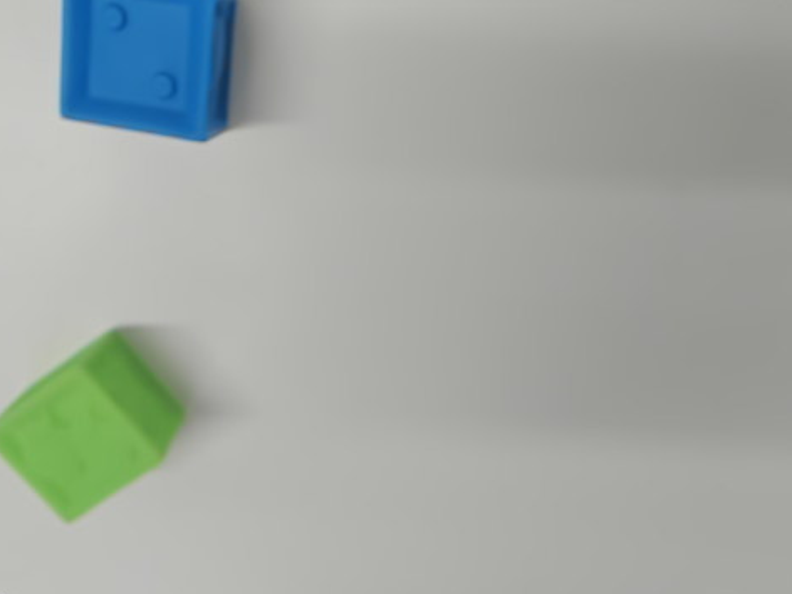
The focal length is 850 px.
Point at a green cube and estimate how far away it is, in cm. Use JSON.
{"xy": [84, 423], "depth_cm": 35.8}
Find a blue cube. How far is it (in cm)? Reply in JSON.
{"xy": [148, 62], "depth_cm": 30.9}
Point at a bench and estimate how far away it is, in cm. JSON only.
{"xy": [542, 383], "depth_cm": 40.7}
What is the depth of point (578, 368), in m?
0.404
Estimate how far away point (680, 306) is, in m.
0.394
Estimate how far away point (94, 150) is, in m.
0.367
